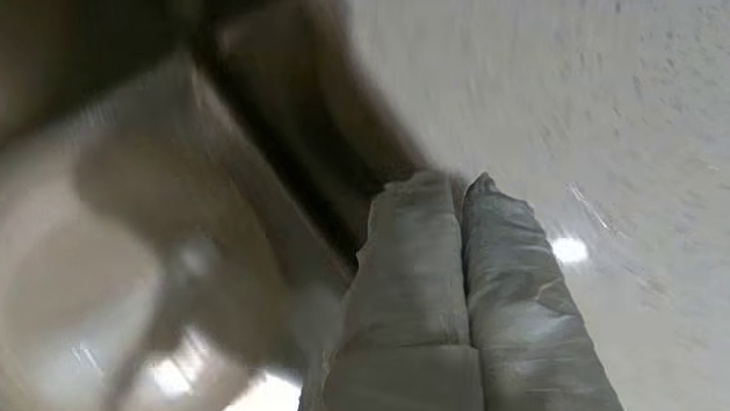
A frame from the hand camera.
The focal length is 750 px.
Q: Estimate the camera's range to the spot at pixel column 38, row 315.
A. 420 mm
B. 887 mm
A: A
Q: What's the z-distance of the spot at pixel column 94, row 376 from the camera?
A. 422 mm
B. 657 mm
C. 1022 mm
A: A
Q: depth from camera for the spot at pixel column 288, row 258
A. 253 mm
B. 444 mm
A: B
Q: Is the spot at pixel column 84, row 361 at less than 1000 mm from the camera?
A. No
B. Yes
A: B
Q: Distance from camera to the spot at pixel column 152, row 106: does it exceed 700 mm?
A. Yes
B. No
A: B
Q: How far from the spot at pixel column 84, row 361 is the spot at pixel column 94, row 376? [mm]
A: 10 mm
